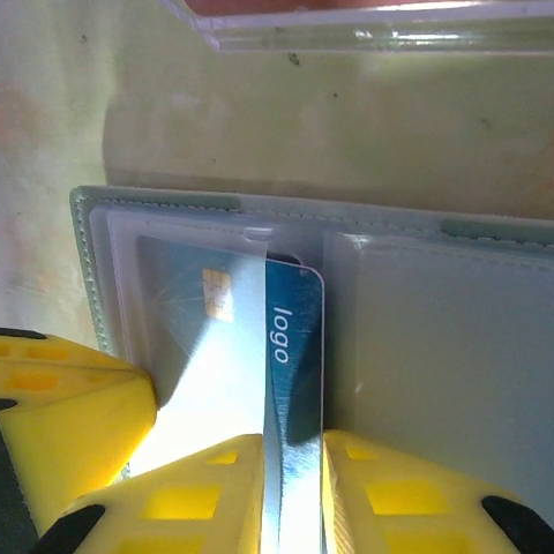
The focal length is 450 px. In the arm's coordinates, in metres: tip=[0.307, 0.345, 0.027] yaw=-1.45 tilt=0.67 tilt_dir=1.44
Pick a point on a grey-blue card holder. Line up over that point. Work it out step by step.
Grey-blue card holder: at (488, 346)
Going straight down, the gripper lands at: (297, 448)
Gap right in the picture ≈ 0.033 m
Gap up in the picture ≈ 0.028 m
Picture right, in the arm's axes = (cos(yaw), sin(yaw)) = (cos(-1.45), sin(-1.45)) = (0.121, -0.993)
Picture up, in the arm's axes = (-sin(yaw), cos(yaw)) = (0.993, 0.121)
Move = gap right × picture right + gap up × picture up = 0.033 × (0.121, -0.993) + 0.028 × (0.993, 0.121) = (0.032, -0.029) m
Goal = tip + move = (0.307, 0.345) + (0.032, -0.029) = (0.339, 0.316) m
Length of the move = √(0.032² + (-0.029)²) = 0.043 m
Lined up to begin with (within 0.02 m)? 0.043 ≥ 0.02, so no
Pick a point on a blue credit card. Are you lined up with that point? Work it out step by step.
Blue credit card: at (296, 335)
Going straight down, the gripper lands at: (297, 448)
Gap right in the picture ≈ 0.000 m
Gap up in the picture ≈ 0.026 m
Picture right, in the arm's axes = (cos(yaw), sin(yaw)) = (cos(-1.45), sin(-1.45)) = (0.121, -0.993)
Picture up, in the arm's axes = (-sin(yaw), cos(yaw)) = (0.993, 0.121)
Move = gap right × picture right + gap up × picture up = 0.000 × (0.121, -0.993) + 0.026 × (0.993, 0.121) = (0.026, 0.003) m
Goal = tip + move = (0.307, 0.345) + (0.026, 0.003) = (0.333, 0.348) m
Length of the move = √(0.026² + 0.003²) = 0.026 m
Lined up (within 0.02 m)? 0.026 ≥ 0.02, so no
